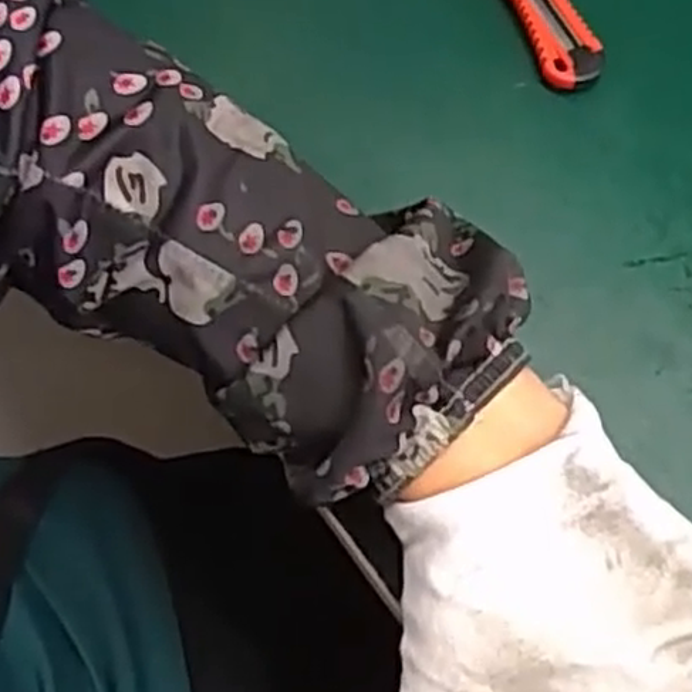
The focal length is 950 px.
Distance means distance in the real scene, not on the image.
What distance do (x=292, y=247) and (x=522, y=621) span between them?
0.370 ft

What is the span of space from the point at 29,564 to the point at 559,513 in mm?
276

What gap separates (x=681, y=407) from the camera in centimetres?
31.5

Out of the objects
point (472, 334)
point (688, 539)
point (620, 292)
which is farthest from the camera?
point (620, 292)

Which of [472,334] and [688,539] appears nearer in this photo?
[472,334]

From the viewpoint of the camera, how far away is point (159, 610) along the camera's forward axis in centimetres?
49.4

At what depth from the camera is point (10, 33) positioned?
255 mm

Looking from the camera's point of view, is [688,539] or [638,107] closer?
[688,539]

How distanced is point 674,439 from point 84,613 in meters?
0.28

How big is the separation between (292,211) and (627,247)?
0.14 meters

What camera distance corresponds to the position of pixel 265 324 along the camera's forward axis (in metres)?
0.26

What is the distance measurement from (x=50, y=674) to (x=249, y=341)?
22.0cm

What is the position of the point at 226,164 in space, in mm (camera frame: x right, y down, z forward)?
(-32, -50, 260)

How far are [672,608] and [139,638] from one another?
0.29 meters

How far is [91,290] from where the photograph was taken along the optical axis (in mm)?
266

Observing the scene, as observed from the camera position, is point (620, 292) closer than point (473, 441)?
No

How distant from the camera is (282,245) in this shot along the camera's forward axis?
257 mm

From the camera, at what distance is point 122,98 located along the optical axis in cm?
25.8

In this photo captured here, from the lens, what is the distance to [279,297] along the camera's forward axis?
257 millimetres

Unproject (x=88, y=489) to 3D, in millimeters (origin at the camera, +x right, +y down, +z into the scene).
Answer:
(-130, 71, 519)

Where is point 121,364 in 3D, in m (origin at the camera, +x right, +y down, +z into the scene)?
(-0.220, 0.014, 0.978)

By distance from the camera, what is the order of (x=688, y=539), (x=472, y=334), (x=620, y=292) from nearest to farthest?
(x=472, y=334)
(x=688, y=539)
(x=620, y=292)

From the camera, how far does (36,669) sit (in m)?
0.41
